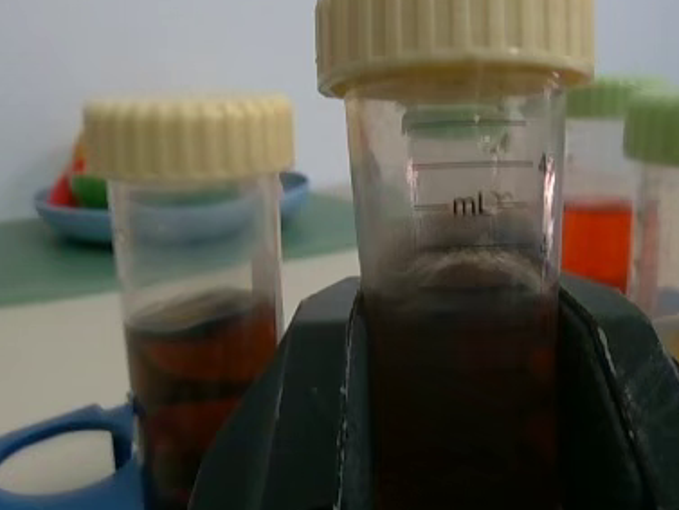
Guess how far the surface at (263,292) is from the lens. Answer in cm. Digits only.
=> 13.6
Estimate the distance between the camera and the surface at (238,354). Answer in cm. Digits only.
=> 13.4
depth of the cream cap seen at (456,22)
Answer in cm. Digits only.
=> 7.1
